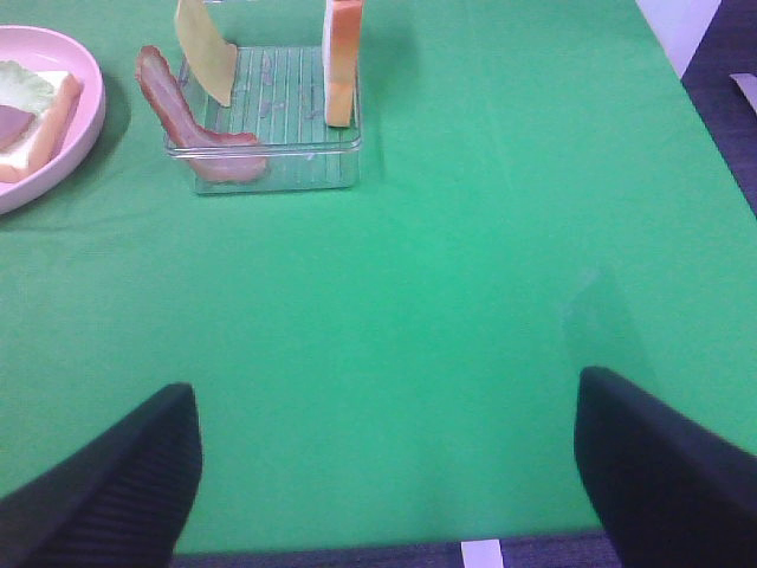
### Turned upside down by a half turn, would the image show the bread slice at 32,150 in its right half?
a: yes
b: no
a

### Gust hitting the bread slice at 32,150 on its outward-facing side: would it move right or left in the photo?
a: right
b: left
a

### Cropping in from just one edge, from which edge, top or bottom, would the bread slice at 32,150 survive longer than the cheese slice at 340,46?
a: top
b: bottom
a

